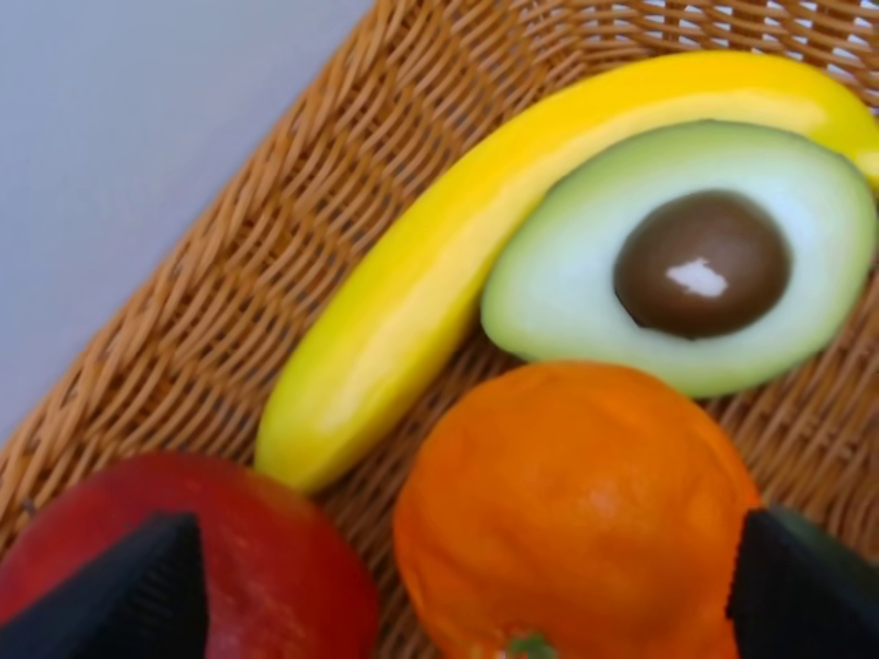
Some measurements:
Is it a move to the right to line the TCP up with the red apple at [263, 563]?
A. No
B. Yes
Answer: A.
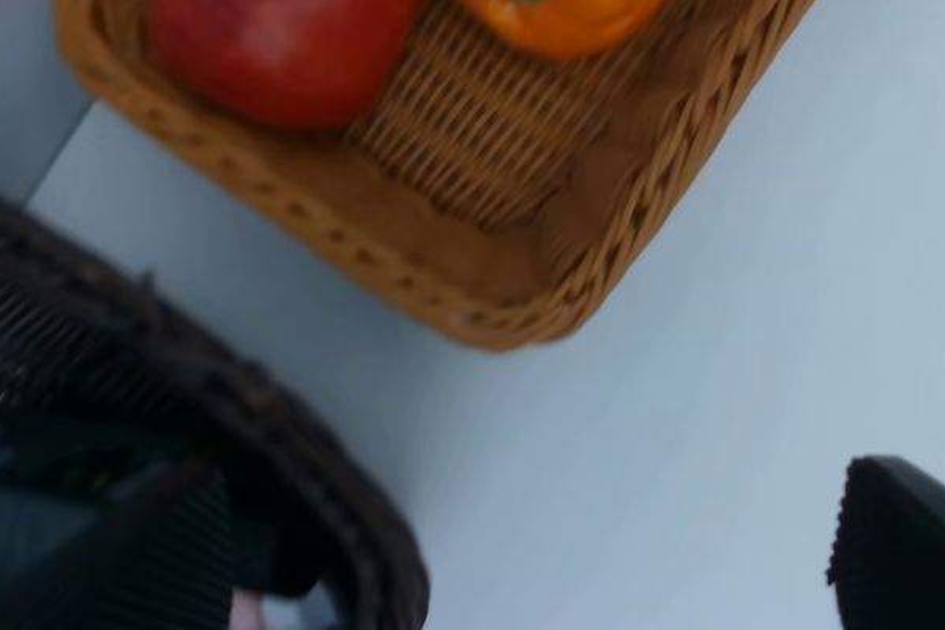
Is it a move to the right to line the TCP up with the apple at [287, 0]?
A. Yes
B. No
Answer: B.
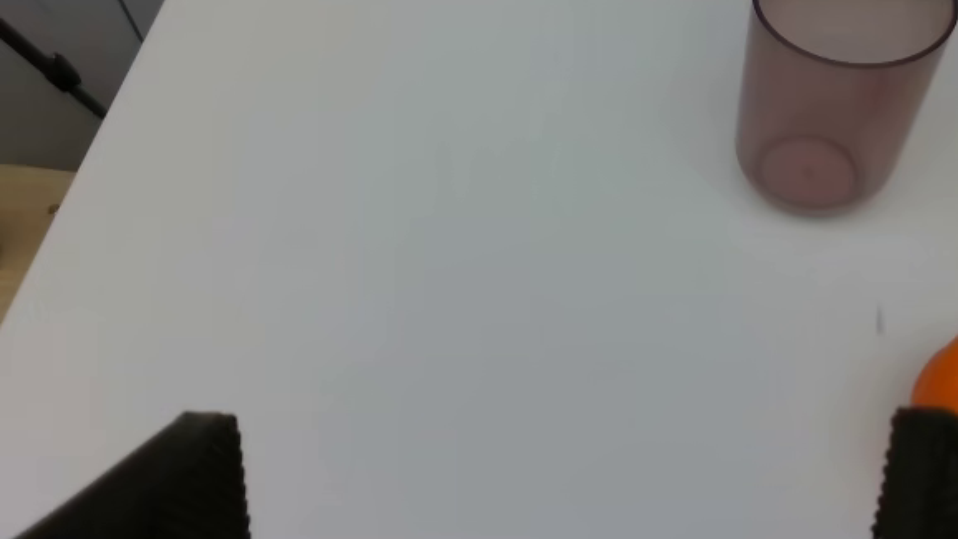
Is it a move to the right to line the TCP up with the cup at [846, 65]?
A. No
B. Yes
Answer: B.
